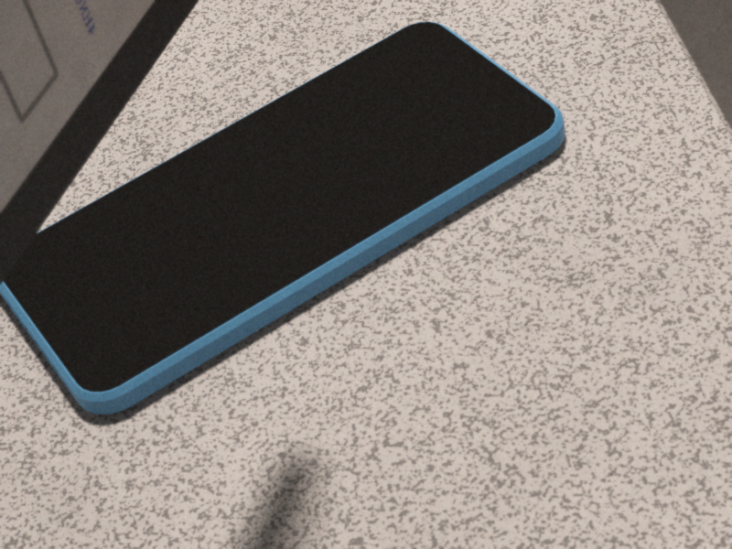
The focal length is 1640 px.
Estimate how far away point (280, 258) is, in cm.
44.2
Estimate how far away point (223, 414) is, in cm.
41.7
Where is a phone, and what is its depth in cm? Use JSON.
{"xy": [273, 211], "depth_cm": 45.6}
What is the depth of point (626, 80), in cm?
47.7
